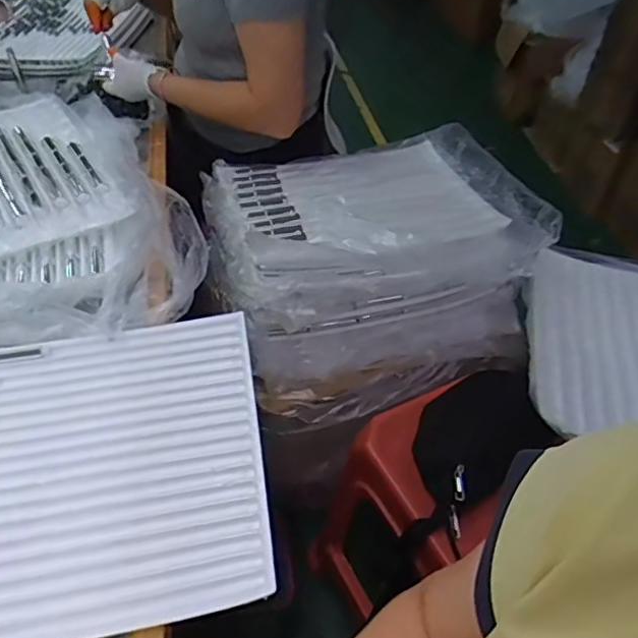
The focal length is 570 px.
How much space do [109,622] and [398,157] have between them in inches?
35.07

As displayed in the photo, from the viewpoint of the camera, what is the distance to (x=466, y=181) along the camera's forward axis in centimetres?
101.6

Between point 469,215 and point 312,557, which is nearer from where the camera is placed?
point 469,215

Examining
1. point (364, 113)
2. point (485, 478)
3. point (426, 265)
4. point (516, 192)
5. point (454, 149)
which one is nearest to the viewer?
point (485, 478)

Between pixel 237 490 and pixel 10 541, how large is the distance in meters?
0.197

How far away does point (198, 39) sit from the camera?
0.983 meters

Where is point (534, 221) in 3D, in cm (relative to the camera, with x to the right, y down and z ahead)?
(35.1, -15.9, 91.6)

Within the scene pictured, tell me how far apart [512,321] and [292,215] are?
42.0cm

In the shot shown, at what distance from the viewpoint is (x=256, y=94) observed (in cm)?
94.2

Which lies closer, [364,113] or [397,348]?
[397,348]

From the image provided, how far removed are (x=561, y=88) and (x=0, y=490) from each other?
8.754ft

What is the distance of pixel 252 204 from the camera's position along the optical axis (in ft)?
3.055

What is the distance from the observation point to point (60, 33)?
4.209ft

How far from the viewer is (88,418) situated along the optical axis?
0.578 meters

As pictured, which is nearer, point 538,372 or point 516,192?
point 538,372

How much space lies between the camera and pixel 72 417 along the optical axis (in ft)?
1.900

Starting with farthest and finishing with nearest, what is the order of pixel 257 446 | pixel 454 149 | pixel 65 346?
pixel 454 149, pixel 65 346, pixel 257 446

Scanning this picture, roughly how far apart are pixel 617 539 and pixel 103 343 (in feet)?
1.813

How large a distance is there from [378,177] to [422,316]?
26.4 cm

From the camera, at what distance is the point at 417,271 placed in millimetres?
859

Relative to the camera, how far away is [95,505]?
51.5 centimetres

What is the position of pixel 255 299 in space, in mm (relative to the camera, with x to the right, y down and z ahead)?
(-86, -26, 772)

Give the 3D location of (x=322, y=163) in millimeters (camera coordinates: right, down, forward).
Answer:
(6, -294, 1069)
